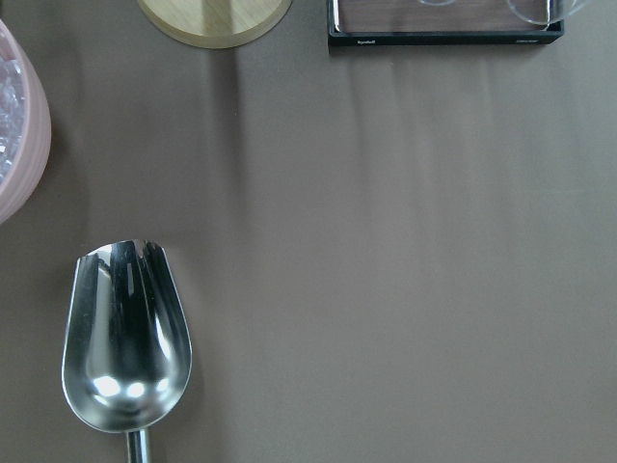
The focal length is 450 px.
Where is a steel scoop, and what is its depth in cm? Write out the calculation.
Pixel: (127, 342)
Edges: (118, 431), (141, 241)
Size in the image = sqrt((141 - 118)**2 + (431 - 241)**2) = 191 px
True size ~ 14.6 cm
Depth = focal length * true size / size in the image = 450 * 14.6 / 191 = 34.4 cm
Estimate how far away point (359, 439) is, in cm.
37.9
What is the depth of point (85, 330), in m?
0.344
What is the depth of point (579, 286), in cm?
39.9
